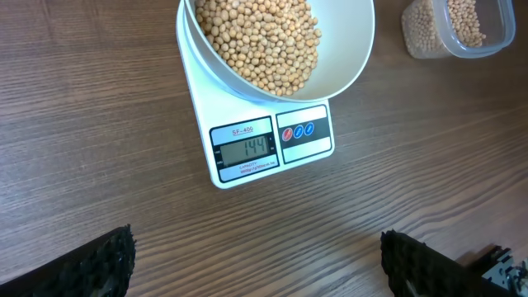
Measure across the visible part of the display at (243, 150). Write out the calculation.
True size ≈ 5.0 cm
Edges: (221, 157), (268, 144)
Apparent size = √((268 - 221)² + (157 - 144)²) = 49 px
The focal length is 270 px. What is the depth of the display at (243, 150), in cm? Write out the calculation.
Depth = focal length × true size / apparent size = 270 × 5.0 / 49 = 27.6 cm
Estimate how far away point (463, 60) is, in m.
0.46
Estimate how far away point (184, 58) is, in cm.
25.1
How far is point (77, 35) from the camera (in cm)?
23.4
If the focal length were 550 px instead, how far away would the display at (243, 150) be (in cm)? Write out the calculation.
Depth = focal length × true size / apparent size = 550 × 5.0 / 49 = 56.1 cm
